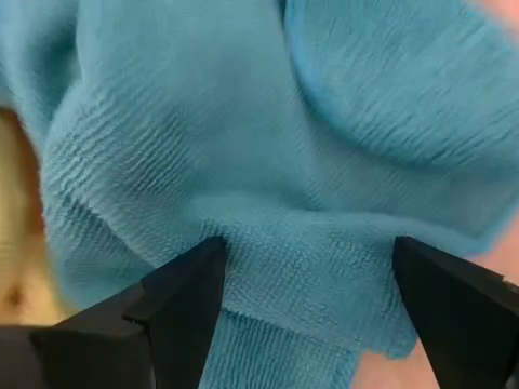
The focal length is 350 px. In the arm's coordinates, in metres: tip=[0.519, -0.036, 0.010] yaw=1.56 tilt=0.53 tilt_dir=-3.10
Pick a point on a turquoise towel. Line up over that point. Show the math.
Turquoise towel: pixel (288, 162)
Spot straight below the gripper: (311, 258)
Gap right in the picture ≈ -0.007 m
Gap up in the picture ≈ 0.031 m
Picture right, in the arm's axes = (cos(yaw), sin(yaw)) = (cos(1.56), sin(1.56)) = (0.011, 1.000)
Picture up, in the arm's axes = (-sin(yaw), cos(yaw)) = (-1.000, 0.011)
Move = gap right * picture right + gap up * picture up = -0.007 * (0.011, 1.000) + 0.031 * (-1.000, 0.011) = (-0.031, -0.007) m
Goal = tip + move = (0.519, -0.036) + (-0.031, -0.007) = (0.488, -0.043) m
Distance to move = sqrt((-0.031)^2 + (-0.007)^2) = 0.032 m
Lined up already (within 0.02 m)? 0.032 >= 0.02, so no
